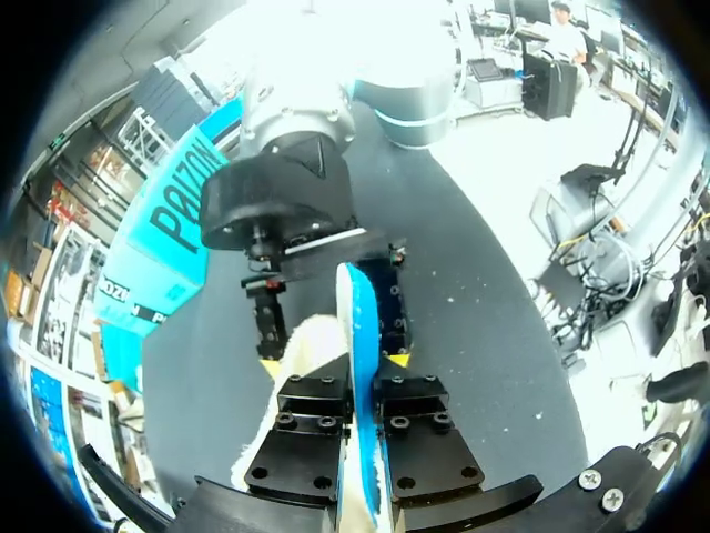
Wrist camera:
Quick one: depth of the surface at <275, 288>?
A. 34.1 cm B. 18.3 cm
B
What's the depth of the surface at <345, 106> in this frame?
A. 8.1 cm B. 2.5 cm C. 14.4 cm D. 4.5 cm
C
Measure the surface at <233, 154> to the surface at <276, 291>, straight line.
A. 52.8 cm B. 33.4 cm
A
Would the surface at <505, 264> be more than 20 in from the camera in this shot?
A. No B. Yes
A
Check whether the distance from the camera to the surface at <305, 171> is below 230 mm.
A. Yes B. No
A
